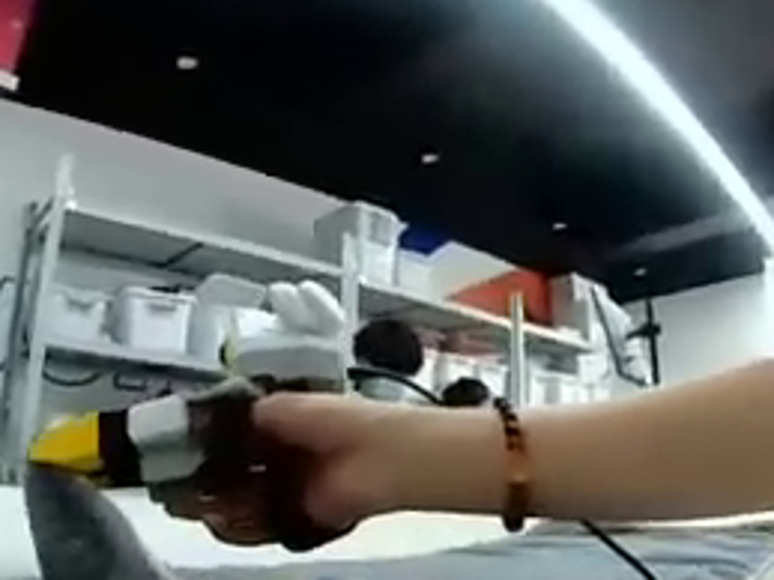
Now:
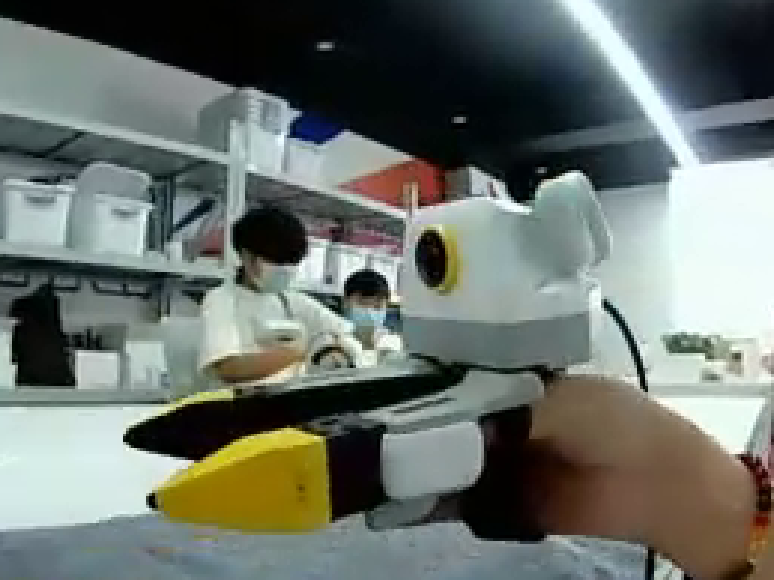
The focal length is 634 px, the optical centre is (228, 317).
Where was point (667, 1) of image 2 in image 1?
[743, 84]
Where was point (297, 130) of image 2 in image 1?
[405, 242]
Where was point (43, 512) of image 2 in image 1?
[216, 557]
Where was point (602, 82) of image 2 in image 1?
[688, 173]
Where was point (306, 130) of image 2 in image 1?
[414, 242]
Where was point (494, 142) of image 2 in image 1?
[593, 246]
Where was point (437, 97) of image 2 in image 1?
[536, 204]
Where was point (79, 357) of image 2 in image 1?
hidden
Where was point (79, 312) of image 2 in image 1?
hidden
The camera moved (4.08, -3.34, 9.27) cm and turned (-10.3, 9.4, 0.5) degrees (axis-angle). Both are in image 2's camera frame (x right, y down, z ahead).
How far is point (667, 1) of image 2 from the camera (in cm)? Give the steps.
In image 1: (743, 84)
Lens distortion: too large to triangulate
Depth ≈ 260.3 cm
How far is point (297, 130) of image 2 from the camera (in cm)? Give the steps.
In image 1: (405, 242)
Lens distortion: small
Corrected for the turn = (405, 242) rotated by (10.3, -9.4, -0.5) degrees = (300, 126)
Shift in y = 126 - 130 = -4 px, too small to triangulate
Depth ≈ 420.9 cm
